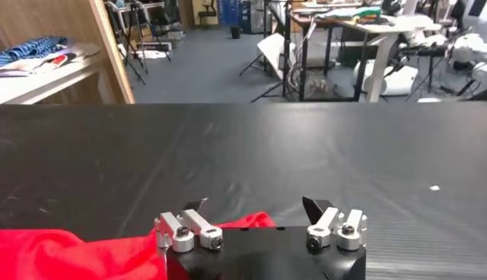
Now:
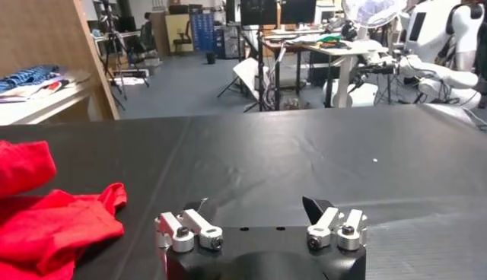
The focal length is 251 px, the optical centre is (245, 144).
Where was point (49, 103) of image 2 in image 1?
[51, 78]
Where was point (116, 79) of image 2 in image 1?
[138, 52]
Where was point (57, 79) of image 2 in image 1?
[63, 52]
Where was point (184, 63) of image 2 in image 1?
[208, 37]
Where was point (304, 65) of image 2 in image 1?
[335, 43]
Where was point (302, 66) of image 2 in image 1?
[332, 44]
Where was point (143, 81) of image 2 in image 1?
[165, 54]
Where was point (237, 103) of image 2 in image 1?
[260, 82]
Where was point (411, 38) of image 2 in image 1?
[472, 13]
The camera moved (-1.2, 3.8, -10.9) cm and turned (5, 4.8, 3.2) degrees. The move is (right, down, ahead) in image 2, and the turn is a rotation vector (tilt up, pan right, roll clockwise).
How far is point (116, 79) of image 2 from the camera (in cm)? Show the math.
In image 1: (138, 52)
Lens distortion: small
Corrected for the turn = (138, 52) rotated by (-5, -4.8, -3.2) degrees = (111, 80)
Parallax in x = 111 - 116 = -5 px, too small to triangulate
Estimated depth ≈ 430.3 cm
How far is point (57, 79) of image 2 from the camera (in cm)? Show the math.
In image 1: (63, 52)
Lens distortion: small
Corrected for the turn = (63, 52) rotated by (-5, -4.8, -3.2) degrees = (30, 82)
Parallax in x = 30 - 57 = -27 px
Pixels from centre = 30 - 245 = -215 px
Depth = (focal length · move right - pixels from centre · move ahead) / parallax = (251 · (-1.2) - (-215) · (-10.9)) / (-27) = (-301.2 - 2343.5) / (-27) = -2644.7 / (-27) = 98.0 cm
